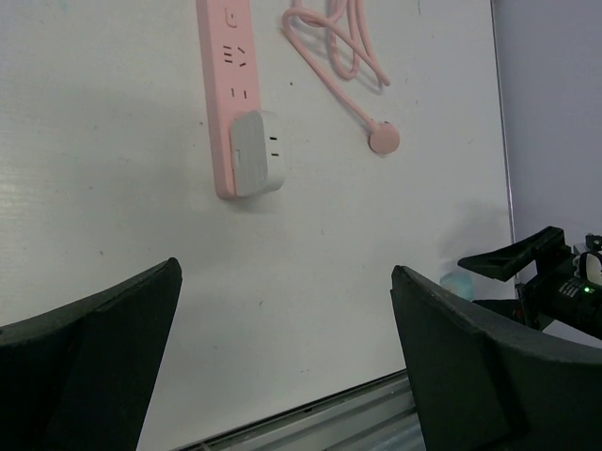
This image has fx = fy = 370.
| fingertip-to-plug seen at (256, 136) distance (centimetres) | 17 |
